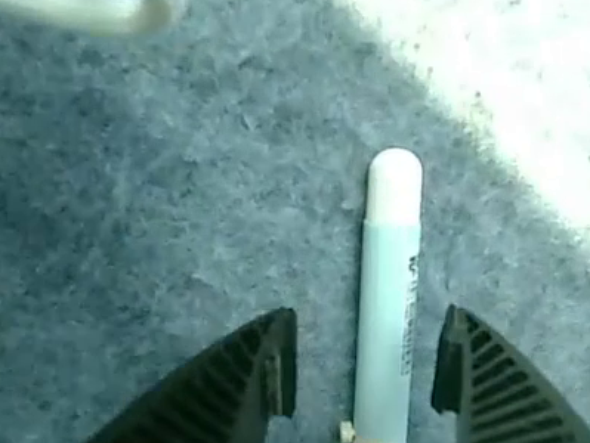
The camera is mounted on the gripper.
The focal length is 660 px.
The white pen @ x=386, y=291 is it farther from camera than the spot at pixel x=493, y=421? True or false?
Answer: true
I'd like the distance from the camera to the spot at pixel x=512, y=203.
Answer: The camera is 5.6 inches from the spot at pixel x=512, y=203.
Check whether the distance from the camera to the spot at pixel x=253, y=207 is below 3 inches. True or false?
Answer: false
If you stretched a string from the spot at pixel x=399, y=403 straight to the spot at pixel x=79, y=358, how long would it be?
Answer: Just about 2.8 inches.
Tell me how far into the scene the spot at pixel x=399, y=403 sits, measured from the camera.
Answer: That's 5.8 inches.
